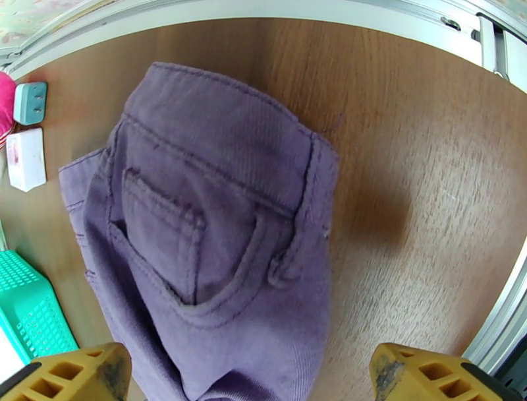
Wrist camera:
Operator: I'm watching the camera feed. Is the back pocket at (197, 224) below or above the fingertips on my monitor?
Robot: Above.
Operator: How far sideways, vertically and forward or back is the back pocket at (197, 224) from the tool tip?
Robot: 24 millimetres left, 38 millimetres up, 29 millimetres forward.
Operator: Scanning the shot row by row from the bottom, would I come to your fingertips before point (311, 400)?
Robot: No.
